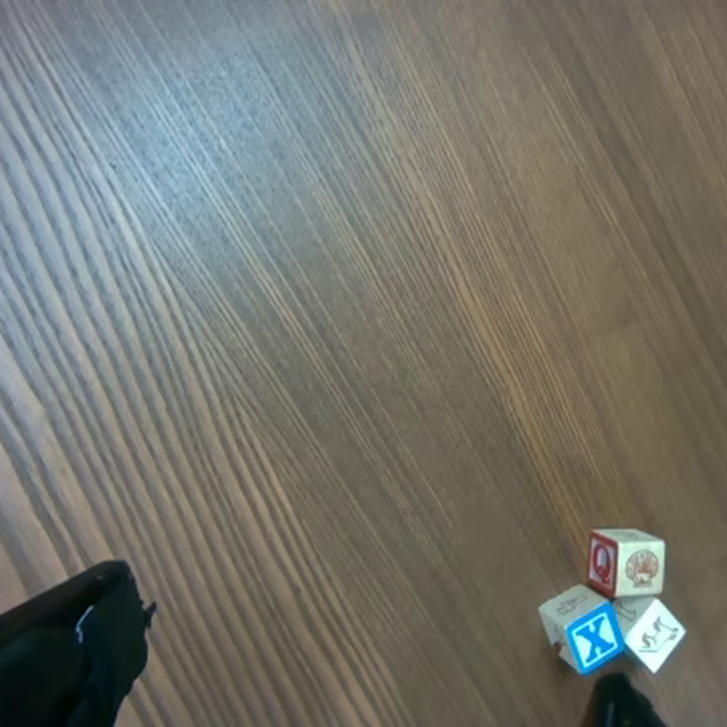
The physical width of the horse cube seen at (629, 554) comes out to 39 mm.
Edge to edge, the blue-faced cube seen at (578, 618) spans 38 mm.
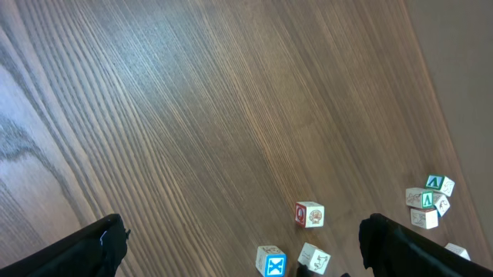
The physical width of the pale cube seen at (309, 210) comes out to 40 mm.
